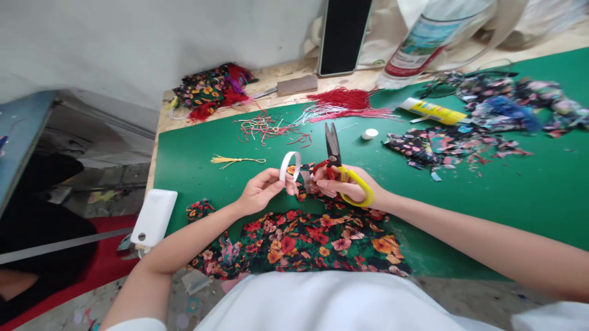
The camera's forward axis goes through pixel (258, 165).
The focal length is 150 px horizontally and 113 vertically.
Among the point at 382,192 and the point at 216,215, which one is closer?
the point at 382,192

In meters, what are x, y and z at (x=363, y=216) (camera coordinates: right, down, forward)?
(0.174, 0.113, 0.244)

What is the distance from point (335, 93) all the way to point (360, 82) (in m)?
0.073

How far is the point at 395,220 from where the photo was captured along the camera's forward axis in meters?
0.236

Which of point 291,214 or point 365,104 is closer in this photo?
point 291,214

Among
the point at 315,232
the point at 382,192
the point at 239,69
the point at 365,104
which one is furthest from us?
the point at 239,69

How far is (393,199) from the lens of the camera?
0.678 feet

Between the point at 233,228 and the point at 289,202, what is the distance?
132mm

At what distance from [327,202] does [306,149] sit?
14.5 centimetres

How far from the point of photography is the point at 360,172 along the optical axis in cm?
21.4

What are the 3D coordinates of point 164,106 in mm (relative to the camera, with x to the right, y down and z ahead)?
(-298, -246, 462)

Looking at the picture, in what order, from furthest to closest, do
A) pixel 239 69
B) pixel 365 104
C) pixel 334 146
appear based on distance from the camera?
pixel 239 69 → pixel 365 104 → pixel 334 146

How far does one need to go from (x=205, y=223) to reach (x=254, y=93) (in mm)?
420

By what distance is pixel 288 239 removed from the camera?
0.842 ft

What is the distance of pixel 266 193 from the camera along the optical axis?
0.223 meters

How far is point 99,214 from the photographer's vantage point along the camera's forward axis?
4.714ft

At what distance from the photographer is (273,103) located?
0.365 meters

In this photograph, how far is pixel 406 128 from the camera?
0.274 metres

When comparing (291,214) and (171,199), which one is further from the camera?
(171,199)

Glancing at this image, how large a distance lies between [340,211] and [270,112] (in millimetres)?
315

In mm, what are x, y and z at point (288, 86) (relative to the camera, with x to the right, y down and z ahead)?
(71, -257, 359)

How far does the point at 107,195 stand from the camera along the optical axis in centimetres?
150.9

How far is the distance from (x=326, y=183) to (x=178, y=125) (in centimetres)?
43.8
